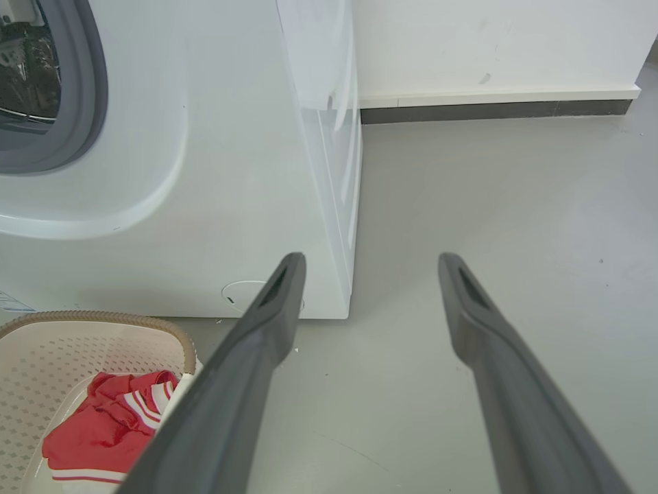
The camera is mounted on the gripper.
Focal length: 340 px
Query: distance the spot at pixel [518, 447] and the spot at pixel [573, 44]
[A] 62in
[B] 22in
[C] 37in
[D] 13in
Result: C
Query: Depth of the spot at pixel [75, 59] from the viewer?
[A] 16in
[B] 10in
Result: B
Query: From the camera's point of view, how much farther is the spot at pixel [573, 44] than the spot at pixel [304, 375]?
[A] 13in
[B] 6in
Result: B
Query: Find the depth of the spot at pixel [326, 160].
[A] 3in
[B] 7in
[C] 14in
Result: C
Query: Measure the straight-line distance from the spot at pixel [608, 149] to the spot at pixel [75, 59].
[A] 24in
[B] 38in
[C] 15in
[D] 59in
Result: B
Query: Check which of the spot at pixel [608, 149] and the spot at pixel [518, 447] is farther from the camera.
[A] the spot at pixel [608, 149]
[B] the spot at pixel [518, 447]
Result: A
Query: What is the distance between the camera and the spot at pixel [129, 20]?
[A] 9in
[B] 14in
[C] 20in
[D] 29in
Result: A
